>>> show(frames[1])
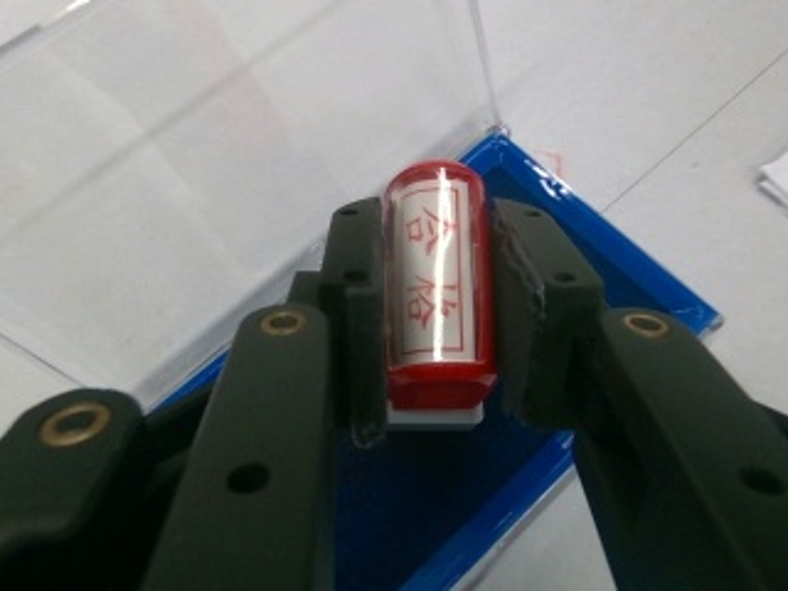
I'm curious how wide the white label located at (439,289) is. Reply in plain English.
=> 0.6 inches or so.
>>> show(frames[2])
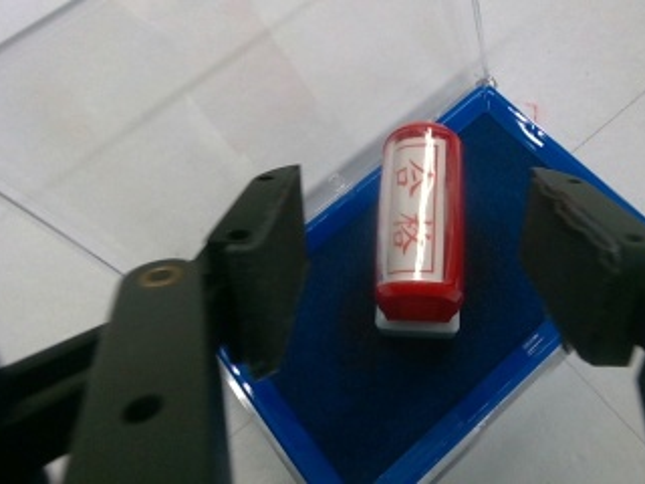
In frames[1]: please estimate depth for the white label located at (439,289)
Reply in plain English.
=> Roughly 4.0 inches from the viewpoint.
